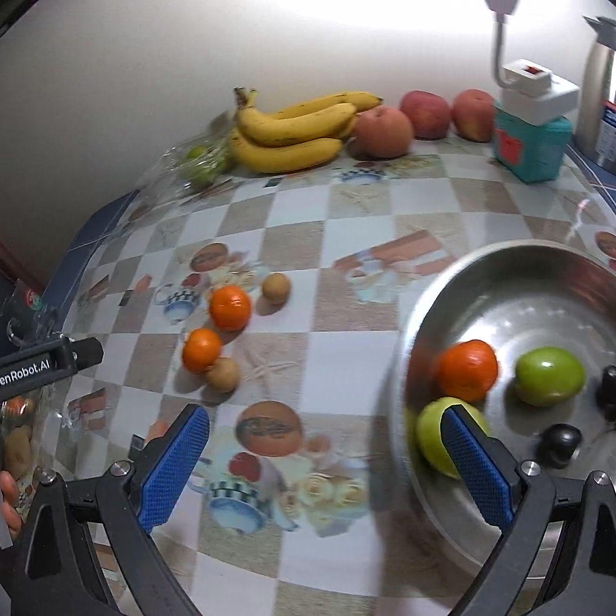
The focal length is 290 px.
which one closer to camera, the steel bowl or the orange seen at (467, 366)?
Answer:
The orange.
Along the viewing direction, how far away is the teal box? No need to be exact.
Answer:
21cm.
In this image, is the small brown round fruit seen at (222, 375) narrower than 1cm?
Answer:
No.
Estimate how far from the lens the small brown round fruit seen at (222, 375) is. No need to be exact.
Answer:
20cm.
